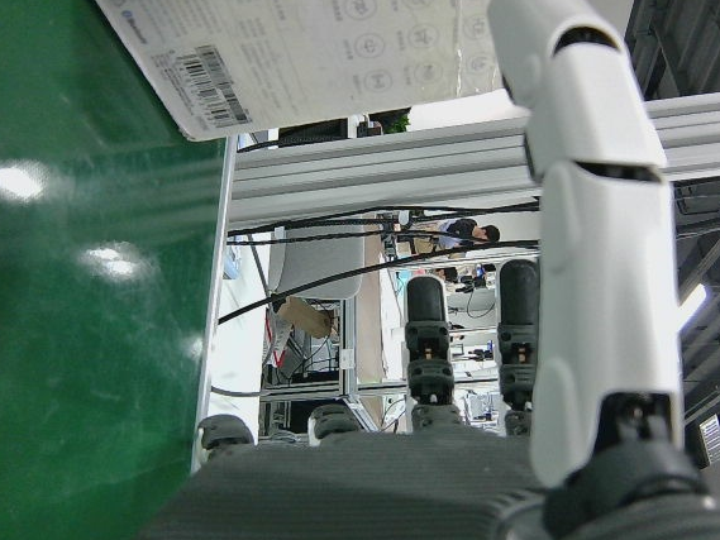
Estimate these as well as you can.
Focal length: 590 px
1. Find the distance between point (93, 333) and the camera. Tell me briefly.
Somewhere near 0.184 m.
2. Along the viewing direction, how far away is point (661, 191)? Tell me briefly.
It's about 0.073 m away.
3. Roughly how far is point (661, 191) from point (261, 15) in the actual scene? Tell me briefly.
It comes to 0.181 m.
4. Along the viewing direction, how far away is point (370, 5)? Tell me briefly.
Point (370, 5) sits about 0.218 m away.
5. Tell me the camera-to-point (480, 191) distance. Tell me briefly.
Estimated at 0.460 m.
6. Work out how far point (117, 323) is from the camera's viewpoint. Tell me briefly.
That's 0.199 m.
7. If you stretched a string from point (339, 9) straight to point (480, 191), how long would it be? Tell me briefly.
Approximately 0.264 m.
